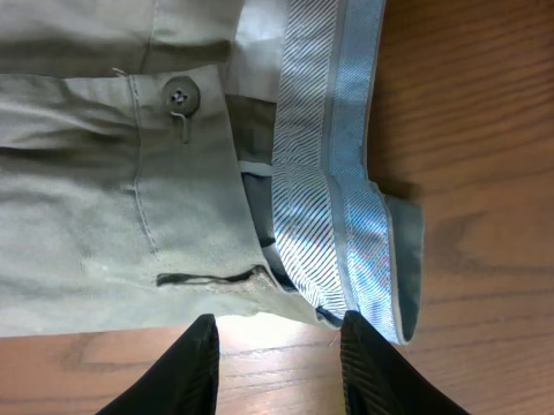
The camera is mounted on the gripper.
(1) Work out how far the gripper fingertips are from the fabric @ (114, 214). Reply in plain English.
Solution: Looks like 4.7 inches.
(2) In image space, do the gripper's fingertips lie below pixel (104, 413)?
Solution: No.
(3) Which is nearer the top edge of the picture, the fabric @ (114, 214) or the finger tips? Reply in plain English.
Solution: The fabric @ (114, 214) is closer to the top edge than the finger tips.
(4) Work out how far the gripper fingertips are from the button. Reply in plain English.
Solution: Looks like 4.7 inches.
